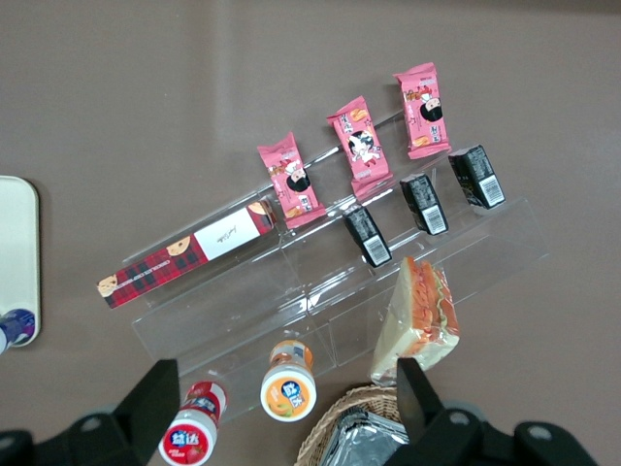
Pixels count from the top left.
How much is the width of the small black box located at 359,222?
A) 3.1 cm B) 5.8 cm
A
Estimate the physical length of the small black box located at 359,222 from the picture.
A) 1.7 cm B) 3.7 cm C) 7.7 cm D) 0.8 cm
C
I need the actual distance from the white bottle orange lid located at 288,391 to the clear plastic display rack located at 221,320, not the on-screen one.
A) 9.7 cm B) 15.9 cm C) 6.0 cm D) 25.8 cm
D
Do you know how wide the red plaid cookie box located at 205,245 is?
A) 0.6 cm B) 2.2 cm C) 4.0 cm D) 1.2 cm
C
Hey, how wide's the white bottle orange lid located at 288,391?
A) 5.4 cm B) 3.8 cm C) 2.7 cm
A
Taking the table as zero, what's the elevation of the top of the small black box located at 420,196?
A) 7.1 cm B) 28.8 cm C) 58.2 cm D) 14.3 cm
D
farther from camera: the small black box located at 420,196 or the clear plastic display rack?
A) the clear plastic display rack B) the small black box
A
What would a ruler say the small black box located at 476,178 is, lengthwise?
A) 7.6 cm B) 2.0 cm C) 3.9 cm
A
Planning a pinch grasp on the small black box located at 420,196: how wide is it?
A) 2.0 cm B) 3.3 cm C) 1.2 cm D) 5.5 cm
B
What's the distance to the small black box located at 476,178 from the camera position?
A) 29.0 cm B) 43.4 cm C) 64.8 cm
B
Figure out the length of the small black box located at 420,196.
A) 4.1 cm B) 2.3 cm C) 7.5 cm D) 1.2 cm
C
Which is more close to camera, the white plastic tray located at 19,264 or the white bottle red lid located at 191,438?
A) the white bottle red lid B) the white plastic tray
A
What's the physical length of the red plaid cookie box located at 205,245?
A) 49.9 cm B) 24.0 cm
B
